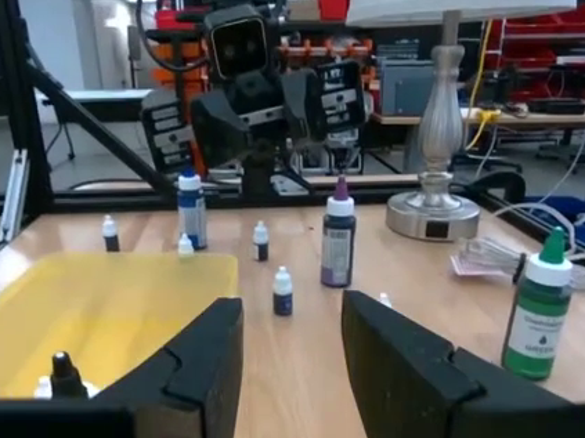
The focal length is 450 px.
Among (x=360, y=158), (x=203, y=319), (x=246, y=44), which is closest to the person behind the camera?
(x=203, y=319)

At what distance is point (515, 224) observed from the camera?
0.659 metres

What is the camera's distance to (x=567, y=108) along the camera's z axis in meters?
2.443

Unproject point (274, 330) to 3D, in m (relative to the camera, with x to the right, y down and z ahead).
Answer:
(-0.017, 0.103, 0.409)

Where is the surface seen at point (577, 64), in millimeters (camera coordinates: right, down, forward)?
(1978, -1080, 3328)

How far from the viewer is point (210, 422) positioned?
6.1 cm

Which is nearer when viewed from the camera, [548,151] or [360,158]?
[360,158]

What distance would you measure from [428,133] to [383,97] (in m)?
1.737

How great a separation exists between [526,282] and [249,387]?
22.1 cm

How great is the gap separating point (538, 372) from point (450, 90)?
0.370 m

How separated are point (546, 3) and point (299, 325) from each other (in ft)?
1.380

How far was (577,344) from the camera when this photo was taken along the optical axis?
403 mm

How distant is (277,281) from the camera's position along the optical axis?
42.5 cm

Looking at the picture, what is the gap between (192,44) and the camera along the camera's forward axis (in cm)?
244.3

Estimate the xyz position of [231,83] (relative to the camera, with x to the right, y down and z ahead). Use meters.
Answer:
(-0.052, -0.114, 0.376)

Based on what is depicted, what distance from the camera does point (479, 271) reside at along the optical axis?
0.508 metres

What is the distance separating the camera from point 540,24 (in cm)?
351.4

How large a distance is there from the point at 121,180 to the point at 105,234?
0.288 meters

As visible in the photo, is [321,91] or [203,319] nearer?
[203,319]

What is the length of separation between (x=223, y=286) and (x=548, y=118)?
242.8cm

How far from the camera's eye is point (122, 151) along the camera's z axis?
68.4cm

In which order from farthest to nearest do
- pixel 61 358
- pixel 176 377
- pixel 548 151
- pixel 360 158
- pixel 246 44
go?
pixel 548 151
pixel 360 158
pixel 246 44
pixel 61 358
pixel 176 377

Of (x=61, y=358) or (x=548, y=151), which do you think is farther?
(x=548, y=151)
